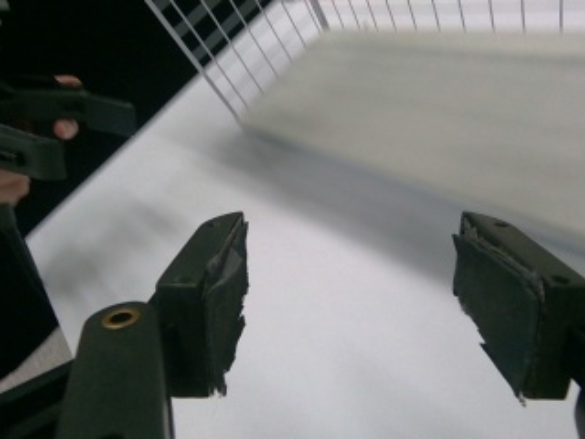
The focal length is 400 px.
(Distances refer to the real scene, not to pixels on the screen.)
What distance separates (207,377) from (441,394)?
0.156 meters

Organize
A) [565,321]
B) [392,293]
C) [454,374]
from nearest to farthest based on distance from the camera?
[565,321] < [454,374] < [392,293]

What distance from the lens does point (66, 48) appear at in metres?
0.900

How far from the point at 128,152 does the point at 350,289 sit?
1.327 feet

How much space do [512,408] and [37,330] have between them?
147.6 centimetres

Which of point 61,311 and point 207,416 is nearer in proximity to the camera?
point 207,416

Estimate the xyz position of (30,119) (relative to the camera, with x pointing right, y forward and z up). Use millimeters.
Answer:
(-183, 288, 70)

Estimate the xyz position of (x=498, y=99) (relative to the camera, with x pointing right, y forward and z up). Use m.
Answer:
(0.141, 0.262, 0.082)

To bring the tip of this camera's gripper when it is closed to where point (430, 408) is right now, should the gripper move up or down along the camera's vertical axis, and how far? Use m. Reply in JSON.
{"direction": "down", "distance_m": 0.086}

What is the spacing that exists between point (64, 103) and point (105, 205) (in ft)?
0.697

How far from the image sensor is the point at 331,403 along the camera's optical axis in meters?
0.216

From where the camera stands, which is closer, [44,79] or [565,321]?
[565,321]

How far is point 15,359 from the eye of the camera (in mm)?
1308

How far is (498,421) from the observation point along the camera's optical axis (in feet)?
0.567

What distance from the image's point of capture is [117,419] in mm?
50

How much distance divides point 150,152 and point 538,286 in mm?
504

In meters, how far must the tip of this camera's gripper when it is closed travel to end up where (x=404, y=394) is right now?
0.128

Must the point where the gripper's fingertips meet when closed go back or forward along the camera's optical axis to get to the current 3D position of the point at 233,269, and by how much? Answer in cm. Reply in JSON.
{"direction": "back", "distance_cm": 2.6}

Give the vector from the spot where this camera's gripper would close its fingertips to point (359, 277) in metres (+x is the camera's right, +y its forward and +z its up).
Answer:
(0.028, 0.144, -0.031)

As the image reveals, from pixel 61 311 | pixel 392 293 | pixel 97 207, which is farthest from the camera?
pixel 97 207

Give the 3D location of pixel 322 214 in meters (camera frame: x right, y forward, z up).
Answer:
(0.024, 0.304, 0.003)

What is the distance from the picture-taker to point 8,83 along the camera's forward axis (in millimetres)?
284

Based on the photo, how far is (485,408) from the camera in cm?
17.8

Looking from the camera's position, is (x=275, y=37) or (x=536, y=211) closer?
(x=536, y=211)

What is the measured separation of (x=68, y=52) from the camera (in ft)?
2.966

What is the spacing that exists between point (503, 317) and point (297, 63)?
409 mm

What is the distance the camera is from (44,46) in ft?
2.899
